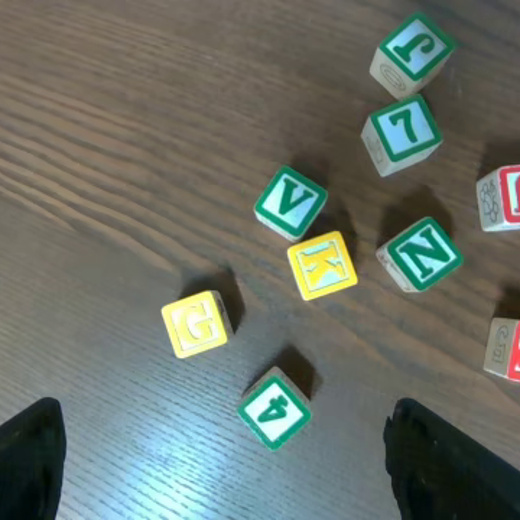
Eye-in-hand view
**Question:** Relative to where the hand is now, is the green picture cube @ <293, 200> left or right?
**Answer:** To bring the tool in line with the green picture cube @ <293, 200>, nudge it right.

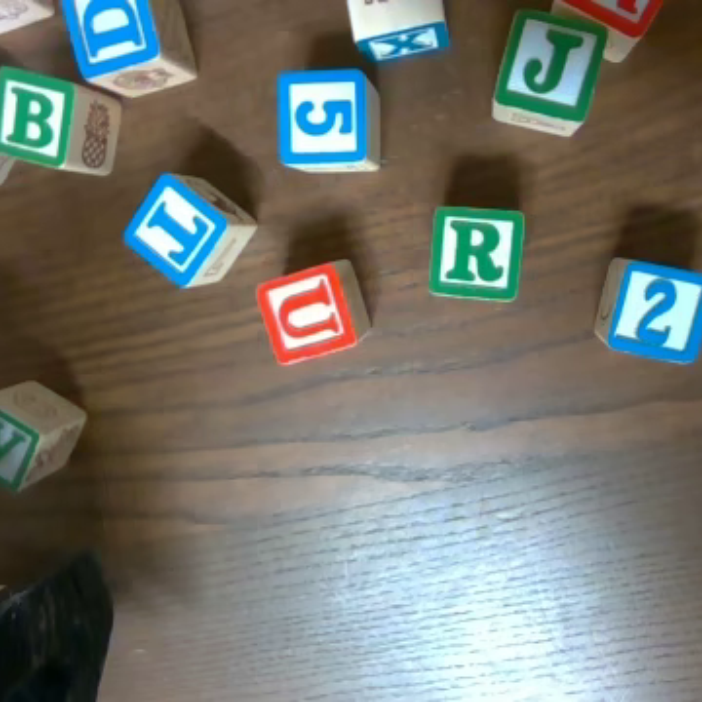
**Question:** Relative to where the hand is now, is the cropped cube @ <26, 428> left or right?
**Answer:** To bring the tool in line with the cropped cube @ <26, 428>, nudge it left.

